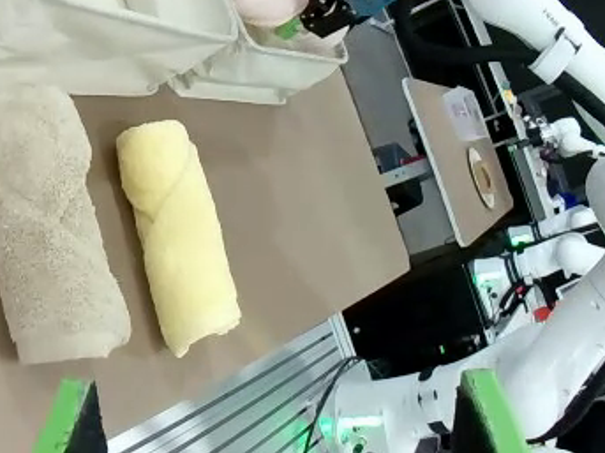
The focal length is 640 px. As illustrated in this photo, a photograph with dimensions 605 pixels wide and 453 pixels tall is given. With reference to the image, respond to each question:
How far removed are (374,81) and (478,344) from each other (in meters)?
2.545

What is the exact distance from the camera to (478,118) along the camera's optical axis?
2712 millimetres

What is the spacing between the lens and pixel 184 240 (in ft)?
1.885

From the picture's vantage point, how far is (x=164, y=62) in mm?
623

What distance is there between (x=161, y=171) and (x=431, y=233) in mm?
2523

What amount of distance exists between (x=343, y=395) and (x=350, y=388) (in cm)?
1.9

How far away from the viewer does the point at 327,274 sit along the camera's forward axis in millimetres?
922

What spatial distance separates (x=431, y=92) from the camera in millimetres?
2267

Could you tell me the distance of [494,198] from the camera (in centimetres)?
254.4

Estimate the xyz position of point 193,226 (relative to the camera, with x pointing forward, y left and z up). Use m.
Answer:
(0.581, 0.100, 0.000)

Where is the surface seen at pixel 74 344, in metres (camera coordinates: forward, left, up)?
(0.414, 0.155, -0.082)

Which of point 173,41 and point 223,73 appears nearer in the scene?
point 173,41

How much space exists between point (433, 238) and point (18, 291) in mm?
2695

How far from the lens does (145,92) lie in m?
0.680

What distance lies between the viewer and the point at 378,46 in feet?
14.622

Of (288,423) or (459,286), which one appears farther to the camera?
(459,286)

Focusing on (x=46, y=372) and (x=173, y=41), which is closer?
(x=46, y=372)
